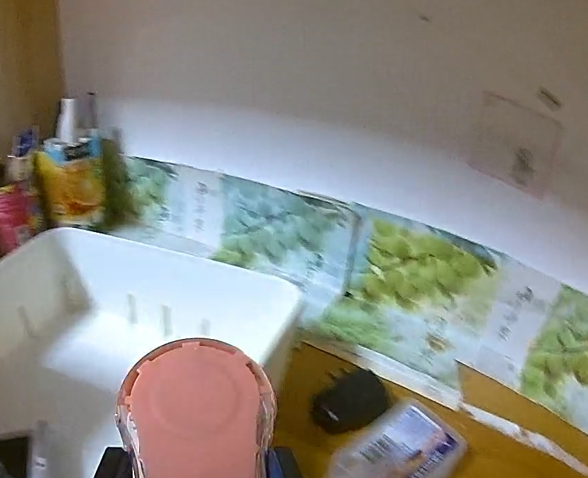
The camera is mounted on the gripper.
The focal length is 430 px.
What is the distance between the camera and pixel (96, 344)?
I'd estimate 13.7 inches.

How much extra depth does pixel (49, 125) have over pixel (339, 363)?
Roughly 6.3 inches farther from the camera.

camera to pixel (447, 231) distance pls
About 15.5 inches.

